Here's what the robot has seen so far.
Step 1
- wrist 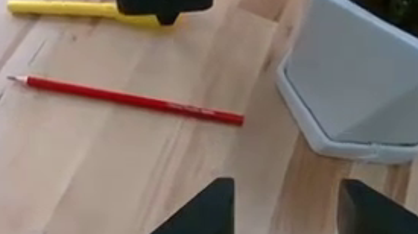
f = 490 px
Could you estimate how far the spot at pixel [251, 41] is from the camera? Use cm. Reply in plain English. In this image, the depth of the spot at pixel [251, 41] is roughly 40.4 cm.
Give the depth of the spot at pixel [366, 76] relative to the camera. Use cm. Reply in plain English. The z-distance from the camera to the spot at pixel [366, 76] is 27.0 cm.
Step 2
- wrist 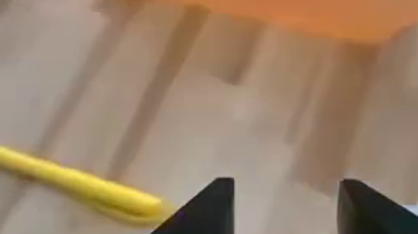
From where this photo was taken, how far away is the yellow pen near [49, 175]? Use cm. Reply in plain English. The yellow pen near [49, 175] appears at a camera distance of 28.1 cm.
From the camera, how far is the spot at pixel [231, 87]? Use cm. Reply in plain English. The estimated depth of the spot at pixel [231, 87] from the camera is 33.9 cm.
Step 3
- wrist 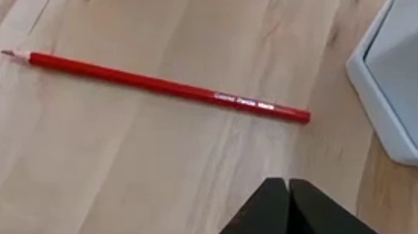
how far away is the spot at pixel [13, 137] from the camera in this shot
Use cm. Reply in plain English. The spot at pixel [13, 137] sits 26.0 cm from the camera.
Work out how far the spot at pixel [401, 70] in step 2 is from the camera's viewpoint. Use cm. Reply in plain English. Seen from the camera, the spot at pixel [401, 70] in step 2 lies at a depth of 38.6 cm.
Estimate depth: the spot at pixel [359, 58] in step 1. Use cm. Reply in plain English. The depth at the spot at pixel [359, 58] in step 1 is 26.5 cm.
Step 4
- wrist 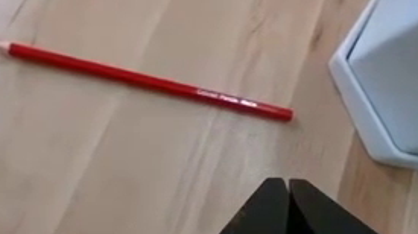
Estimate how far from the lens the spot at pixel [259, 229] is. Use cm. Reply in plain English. The depth of the spot at pixel [259, 229] is 7.8 cm.
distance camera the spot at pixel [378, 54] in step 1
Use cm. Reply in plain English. Measured from the camera, the spot at pixel [378, 54] in step 1 is 25.1 cm away.
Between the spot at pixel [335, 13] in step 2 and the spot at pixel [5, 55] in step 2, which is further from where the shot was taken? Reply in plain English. When the spot at pixel [5, 55] in step 2 and the spot at pixel [335, 13] in step 2 are compared by camera distance, the farther is the spot at pixel [335, 13] in step 2.
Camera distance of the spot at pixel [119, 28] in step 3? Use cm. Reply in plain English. From where the picture was taken, the spot at pixel [119, 28] in step 3 is about 29.2 cm away.
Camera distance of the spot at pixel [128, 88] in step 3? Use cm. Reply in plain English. In camera coordinates, the spot at pixel [128, 88] in step 3 has a depth of 27.9 cm.
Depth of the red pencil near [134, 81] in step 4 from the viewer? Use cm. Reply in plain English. The red pencil near [134, 81] in step 4 sits 27.8 cm from the camera.
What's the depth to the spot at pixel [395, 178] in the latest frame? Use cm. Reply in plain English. In camera coordinates, the spot at pixel [395, 178] in the latest frame has a depth of 29.0 cm.
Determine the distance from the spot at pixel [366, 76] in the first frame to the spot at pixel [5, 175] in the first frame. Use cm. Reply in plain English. Measured in 3D, the distance from the spot at pixel [366, 76] in the first frame to the spot at pixel [5, 175] in the first frame is 23.8 cm.
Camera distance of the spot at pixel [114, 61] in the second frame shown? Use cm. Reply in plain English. Relative to the camera, the spot at pixel [114, 61] in the second frame shown sits at a depth of 32.6 cm.
